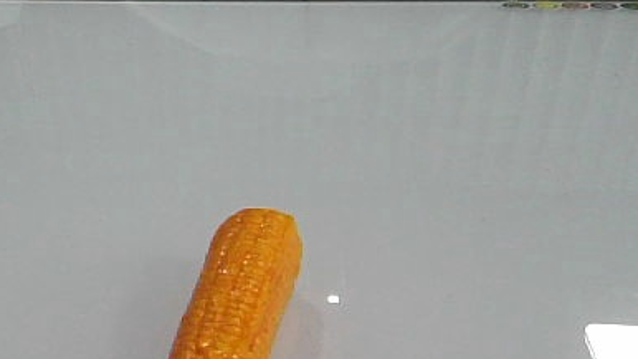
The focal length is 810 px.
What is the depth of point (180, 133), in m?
0.584
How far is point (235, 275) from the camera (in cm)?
35.6
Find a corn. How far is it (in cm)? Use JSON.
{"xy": [222, 349], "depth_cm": 32.5}
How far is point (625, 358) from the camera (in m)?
0.369
